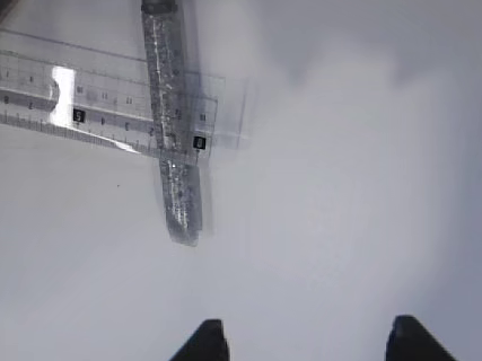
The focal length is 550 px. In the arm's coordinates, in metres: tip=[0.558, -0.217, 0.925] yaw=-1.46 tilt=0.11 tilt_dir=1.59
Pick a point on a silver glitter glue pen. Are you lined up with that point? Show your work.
Silver glitter glue pen: pixel (160, 14)
Spot straight below the gripper: (330, 157)
Error right in the image: about -0.065 m
Error up in the image: about 0.057 m
Image right, in the arm's axes = (cos(yaw), sin(yaw)) = (cos(-1.46), sin(-1.46)) = (0.111, -0.994)
Image up, in the arm's axes = (-sin(yaw), cos(yaw)) = (0.994, 0.111)
Move = error right * image right + error up * image up = -0.065 * (0.111, -0.994) + 0.057 * (0.994, 0.111) = (0.049, 0.071) m
Goal = tip + move = (0.558, -0.217) + (0.049, 0.071) = (0.607, -0.146) m
Length of the move = sqrt(0.049^2 + 0.071^2) = 0.086 m
Lined up (within 0.02 m)? 0.086 >= 0.02, so no
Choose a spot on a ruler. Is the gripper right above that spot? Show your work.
Ruler: pixel (44, 86)
Spot straight below the gripper: (330, 157)
Error right in the image: about -0.121 m
Error up in the image: about 0.027 m
Image right, in the arm's axes = (cos(yaw), sin(yaw)) = (cos(-1.46), sin(-1.46)) = (0.111, -0.994)
Image up, in the arm's axes = (-sin(yaw), cos(yaw)) = (0.994, 0.111)
Move = error right * image right + error up * image up = -0.121 * (0.111, -0.994) + 0.027 * (0.994, 0.111) = (0.013, 0.123) m
Goal = tip + move = (0.558, -0.217) + (0.013, 0.123) = (0.571, -0.094) m
Length of the move = sqrt(0.013^2 + 0.123^2) = 0.124 m
Lined up (within 0.02 m)? 0.124 >= 0.02, so no
